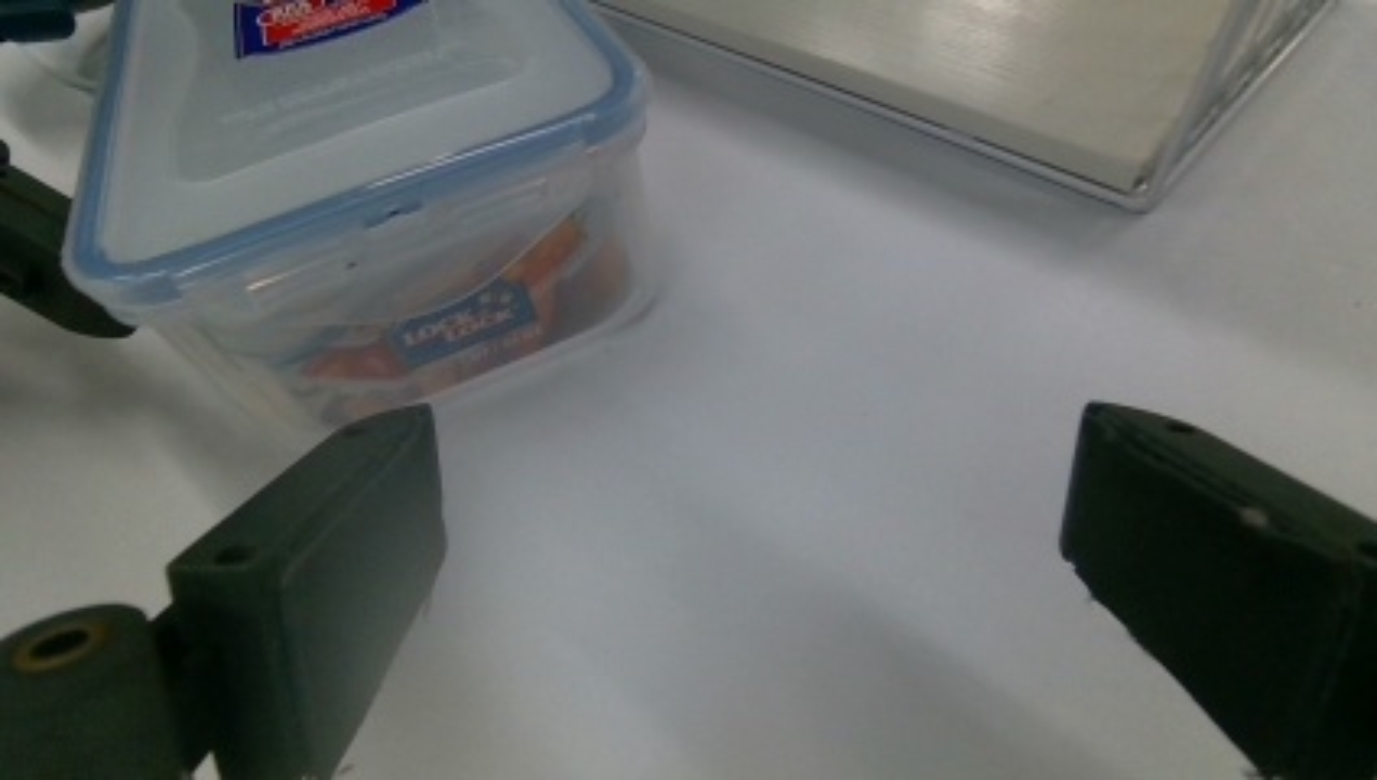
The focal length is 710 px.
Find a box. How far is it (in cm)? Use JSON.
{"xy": [355, 147], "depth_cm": 15.0}
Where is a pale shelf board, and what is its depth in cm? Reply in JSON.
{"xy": [975, 63], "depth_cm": 23.5}
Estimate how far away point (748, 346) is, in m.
0.191
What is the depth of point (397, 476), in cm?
8.0
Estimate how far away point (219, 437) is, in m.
0.195
